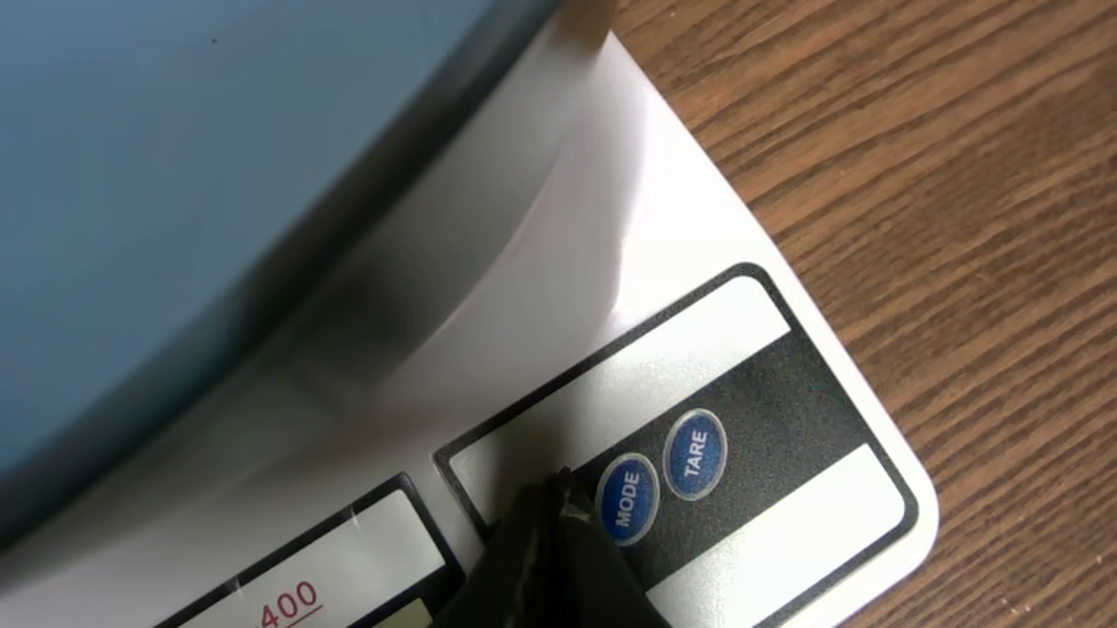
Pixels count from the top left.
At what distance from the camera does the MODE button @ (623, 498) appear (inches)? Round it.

4 inches

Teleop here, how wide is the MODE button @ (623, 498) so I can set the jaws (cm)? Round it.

1 centimeter

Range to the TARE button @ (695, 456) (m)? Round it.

0.10 meters

